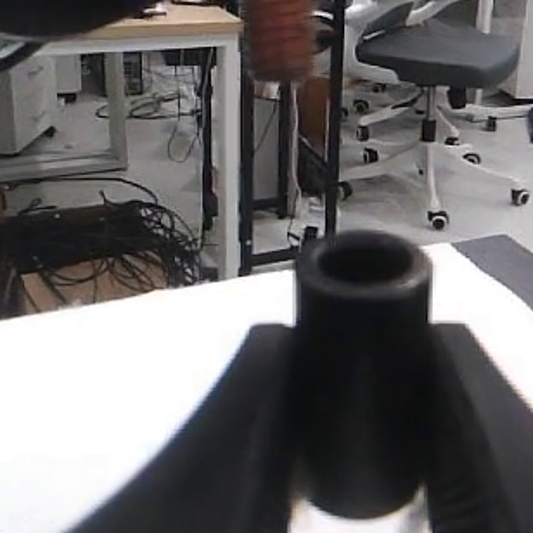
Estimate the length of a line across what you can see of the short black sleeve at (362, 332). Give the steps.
Physical size ≈ 3.7 cm
Endpoints: (354, 518), (367, 231)
Size in the image = √((367 − 354)² + (518 − 231)²) = 287 px
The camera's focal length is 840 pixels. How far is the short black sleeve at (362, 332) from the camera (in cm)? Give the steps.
Depth = focal length × physical size / size in the image = 840 × 3.7 / 287 = 10.8 cm
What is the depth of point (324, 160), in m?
2.680
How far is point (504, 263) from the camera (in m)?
0.809
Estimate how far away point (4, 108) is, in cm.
295.5
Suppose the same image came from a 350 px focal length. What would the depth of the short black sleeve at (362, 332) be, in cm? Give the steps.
Depth = focal length × physical size / size in the image = 350 × 3.7 / 287 = 4.5 cm
